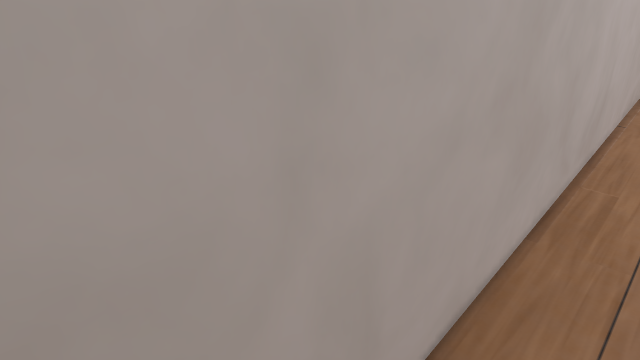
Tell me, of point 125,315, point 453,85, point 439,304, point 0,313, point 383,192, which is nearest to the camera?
point 0,313

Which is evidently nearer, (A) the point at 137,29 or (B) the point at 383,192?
(A) the point at 137,29

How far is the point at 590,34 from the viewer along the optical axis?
139.1 centimetres

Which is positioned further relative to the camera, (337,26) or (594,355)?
(594,355)

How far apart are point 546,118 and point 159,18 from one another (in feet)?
3.901

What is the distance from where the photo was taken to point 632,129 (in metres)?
2.303

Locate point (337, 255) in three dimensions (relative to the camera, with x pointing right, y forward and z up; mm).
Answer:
(24, 643, -104)

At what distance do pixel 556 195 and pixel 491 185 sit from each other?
2.493 ft

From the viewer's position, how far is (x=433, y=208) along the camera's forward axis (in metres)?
0.854

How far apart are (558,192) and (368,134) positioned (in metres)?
1.347

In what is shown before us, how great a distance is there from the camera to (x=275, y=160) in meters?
0.493

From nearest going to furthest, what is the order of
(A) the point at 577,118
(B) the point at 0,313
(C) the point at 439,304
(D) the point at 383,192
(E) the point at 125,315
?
(B) the point at 0,313 < (E) the point at 125,315 < (D) the point at 383,192 < (C) the point at 439,304 < (A) the point at 577,118

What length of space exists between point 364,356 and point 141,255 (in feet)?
1.725

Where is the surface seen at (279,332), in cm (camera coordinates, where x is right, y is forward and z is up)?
(-5.1, 58.9, -19.3)

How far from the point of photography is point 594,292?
1251 millimetres

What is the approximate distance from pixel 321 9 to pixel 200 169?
0.685 feet

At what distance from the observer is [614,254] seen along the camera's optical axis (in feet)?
4.589

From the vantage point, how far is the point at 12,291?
1.067 feet

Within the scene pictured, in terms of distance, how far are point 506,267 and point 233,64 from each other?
1181 mm

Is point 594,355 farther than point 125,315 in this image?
Yes

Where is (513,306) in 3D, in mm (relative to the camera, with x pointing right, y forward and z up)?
(503, 1210, -329)

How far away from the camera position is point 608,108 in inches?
79.08

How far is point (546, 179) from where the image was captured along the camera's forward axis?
58.55 inches
